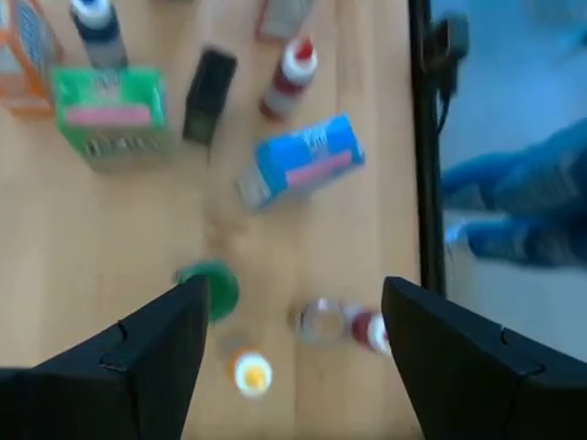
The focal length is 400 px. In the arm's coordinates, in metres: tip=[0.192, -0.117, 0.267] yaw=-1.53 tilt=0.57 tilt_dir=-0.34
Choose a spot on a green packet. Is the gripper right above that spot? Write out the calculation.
Green packet: pixel (111, 111)
Where the gripper would land: (203, 293)
Error right in the picture ≈ -0.074 m
Error up in the picture ≈ 0.119 m
Picture right, in the arm's axes = (cos(yaw), sin(yaw)) = (cos(-1.53), sin(-1.53)) = (0.041, -0.999)
Picture up, in the arm's axes = (-sin(yaw), cos(yaw)) = (0.999, 0.041)
Move = error right × picture right + error up × picture up = -0.074 × (0.041, -0.999) + 0.119 × (0.999, 0.041) = (0.116, 0.079) m
Goal = tip + move = (0.192, -0.117) + (0.116, 0.079) = (0.308, -0.038) m
Length of the move = √(0.116² + 0.079²) = 0.140 m
Lined up (within 0.02 m)? 0.140 ≥ 0.02, so no
